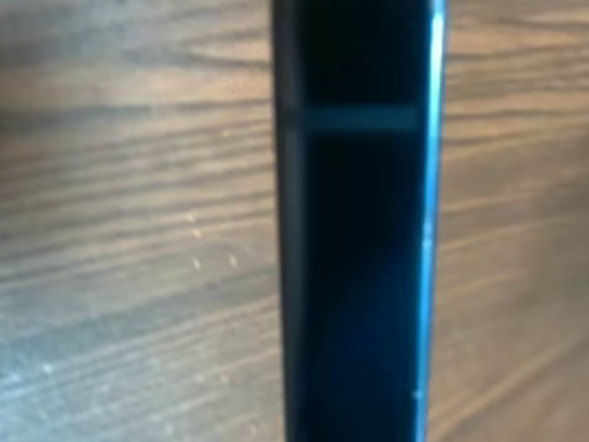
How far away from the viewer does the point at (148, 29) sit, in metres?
Looking through the camera, the point at (148, 29) is about 0.199 m away.
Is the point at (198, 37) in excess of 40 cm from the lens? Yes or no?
no
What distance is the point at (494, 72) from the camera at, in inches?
The estimated depth of the point at (494, 72) from the camera is 10.7 in.
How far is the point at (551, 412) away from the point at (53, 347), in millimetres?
The direct distance between the point at (551, 412) and the point at (53, 347) works out to 264 mm.
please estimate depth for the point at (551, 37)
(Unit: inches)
The range from the camera to the point at (551, 37) is 11.1 in.
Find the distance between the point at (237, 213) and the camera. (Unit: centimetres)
In this image, the depth of the point at (237, 213) is roughly 22.8 cm.
